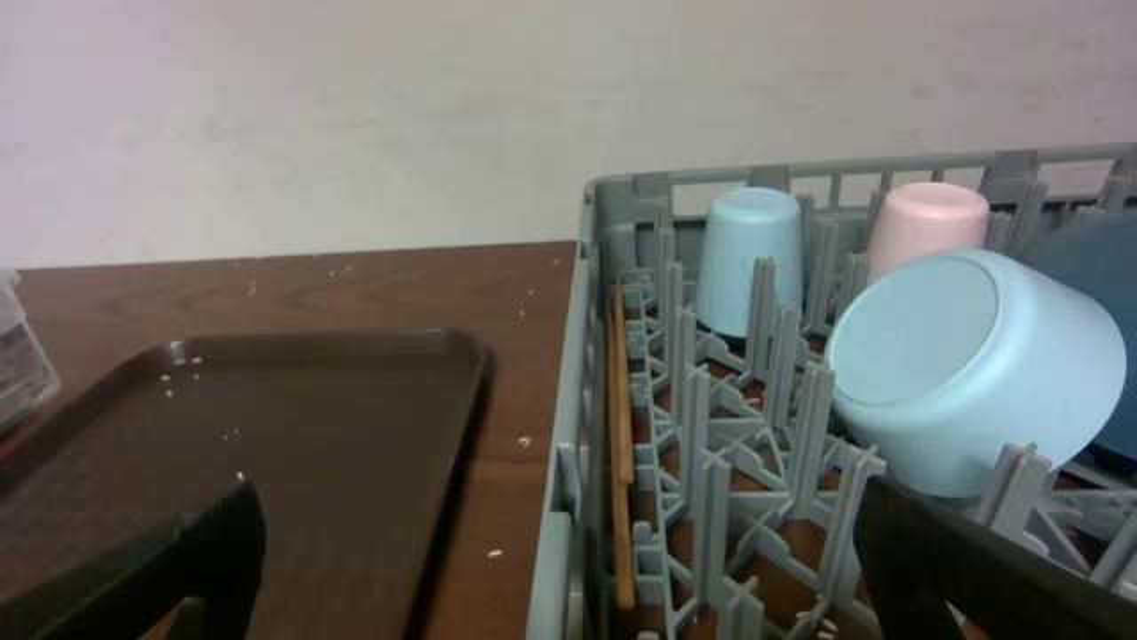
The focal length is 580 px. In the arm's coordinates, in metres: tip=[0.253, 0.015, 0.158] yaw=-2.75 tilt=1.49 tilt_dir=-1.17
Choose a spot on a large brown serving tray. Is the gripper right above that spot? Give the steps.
Large brown serving tray: pixel (322, 415)
Going straight down, the gripper lands: below the image
Offset right in the image ≈ -0.185 m
Offset up in the image ≈ 0.245 m
Image right, in the arm's axes = (cos(yaw), sin(yaw)) = (cos(-2.75), sin(-2.75)) = (-0.924, -0.382)
Image up, in the arm's axes = (-sin(yaw), cos(yaw)) = (0.382, -0.924)
Move = offset right × image right + offset up × image up = -0.185 × (-0.924, -0.382) + 0.245 × (0.382, -0.924) = (0.265, -0.156) m
New position = tip + move = (0.253, 0.015) + (0.265, -0.156) = (0.518, -0.141) m
Distance to move = √(0.265² + (-0.156)²) = 0.308 m
Lined up (within 0.02 m)? 0.308 ≥ 0.02, so no
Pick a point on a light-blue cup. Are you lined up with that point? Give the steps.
Light-blue cup: pixel (755, 214)
Going straight down, the gripper lands: below the image
Offset right in the image ≈ 0.112 m
Offset up in the image ≈ 0.278 m
Image right, in the arm's axes = (cos(yaw), sin(yaw)) = (cos(-2.75), sin(-2.75)) = (-0.924, -0.382)
Image up, in the arm's axes = (-sin(yaw), cos(yaw)) = (0.382, -0.924)
Move = offset right × image right + offset up × image up = 0.112 × (-0.924, -0.382) + 0.278 × (0.382, -0.924) = (0.003, -0.300) m
New position = tip + move = (0.253, 0.015) + (0.003, -0.300) = (0.256, -0.285) m
Distance to move = √(0.003² + (-0.300)²) = 0.300 m
Lined up (within 0.02 m)? 0.300 ≥ 0.02, so no
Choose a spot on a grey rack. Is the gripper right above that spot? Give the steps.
Grey rack: pixel (775, 445)
Going straight down, the gripper lands: below the image
Offset right in the image ≈ 0.098 m
Offset up in the image ≈ 0.175 m
Image right, in the arm's axes = (cos(yaw), sin(yaw)) = (cos(-2.75), sin(-2.75)) = (-0.924, -0.382)
Image up, in the arm's axes = (-sin(yaw), cos(yaw)) = (0.382, -0.924)
Move = offset right × image right + offset up × image up = 0.098 × (-0.924, -0.382) + 0.175 × (0.382, -0.924) = (-0.024, -0.199) m
New position = tip + move = (0.253, 0.015) + (-0.024, -0.199) = (0.229, -0.184) m
Distance to move = √((-0.024)² + (-0.199)²) = 0.200 m
Lined up (within 0.02 m)? 0.200 ≥ 0.02, so no
